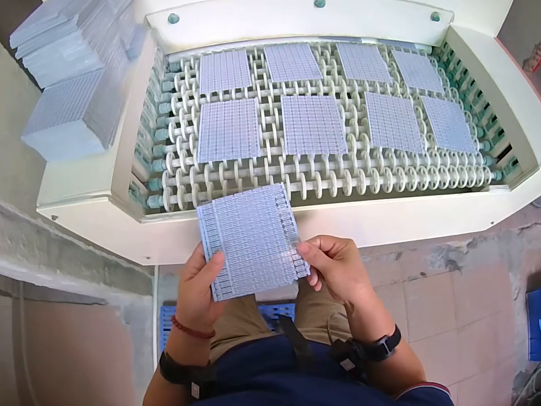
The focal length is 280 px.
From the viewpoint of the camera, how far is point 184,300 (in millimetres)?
328

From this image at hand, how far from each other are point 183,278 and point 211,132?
0.250 meters

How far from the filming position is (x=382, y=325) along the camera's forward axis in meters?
0.328

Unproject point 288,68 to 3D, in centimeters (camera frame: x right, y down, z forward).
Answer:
(4.1, -27.1, 52.0)

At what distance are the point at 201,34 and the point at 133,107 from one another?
25.0cm

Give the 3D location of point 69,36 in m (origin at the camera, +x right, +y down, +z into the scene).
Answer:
(-0.269, -0.240, 0.263)

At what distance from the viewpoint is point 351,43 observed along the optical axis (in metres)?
0.574

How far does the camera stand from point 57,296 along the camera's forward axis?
1060mm

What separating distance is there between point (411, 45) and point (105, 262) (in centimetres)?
116.4

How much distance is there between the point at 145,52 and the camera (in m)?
0.458

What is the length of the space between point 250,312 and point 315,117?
0.442 metres

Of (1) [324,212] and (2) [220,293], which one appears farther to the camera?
(1) [324,212]

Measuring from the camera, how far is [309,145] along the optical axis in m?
0.442

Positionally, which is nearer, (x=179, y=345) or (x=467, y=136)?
(x=179, y=345)

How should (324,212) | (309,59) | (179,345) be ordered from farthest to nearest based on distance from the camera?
(309,59)
(324,212)
(179,345)

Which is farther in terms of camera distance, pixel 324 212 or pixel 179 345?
pixel 324 212

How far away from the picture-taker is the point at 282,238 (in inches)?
14.15

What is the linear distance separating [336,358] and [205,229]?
257mm

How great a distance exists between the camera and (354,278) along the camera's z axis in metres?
0.325

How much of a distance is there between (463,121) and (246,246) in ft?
1.659

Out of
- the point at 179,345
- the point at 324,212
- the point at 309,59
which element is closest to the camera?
the point at 179,345

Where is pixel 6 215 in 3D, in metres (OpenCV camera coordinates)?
(-0.590, 0.017, 0.420)

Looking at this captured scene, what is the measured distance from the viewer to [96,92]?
30.3 cm
